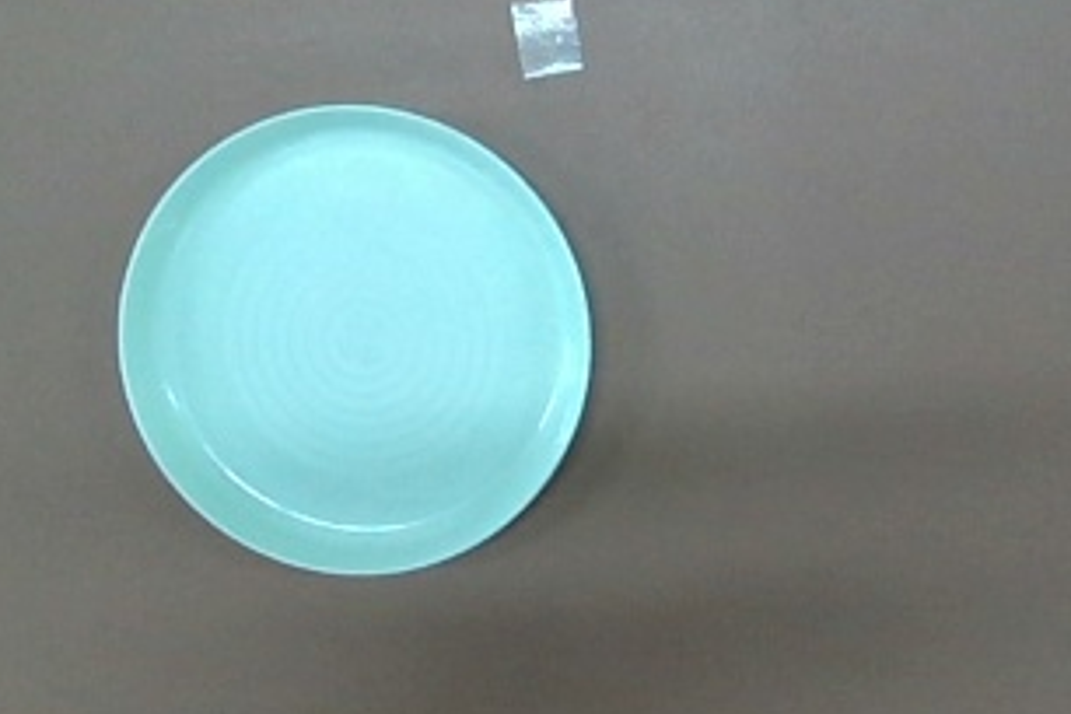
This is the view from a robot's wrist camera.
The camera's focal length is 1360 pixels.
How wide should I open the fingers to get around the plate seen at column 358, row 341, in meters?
Around 0.183 m, I'd say.
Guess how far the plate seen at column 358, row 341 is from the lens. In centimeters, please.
53.9 cm.
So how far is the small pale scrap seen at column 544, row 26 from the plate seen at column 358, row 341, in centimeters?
I'd say 14.3 cm.
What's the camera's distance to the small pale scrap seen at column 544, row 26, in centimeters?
The small pale scrap seen at column 544, row 26 sits about 52.6 cm away.
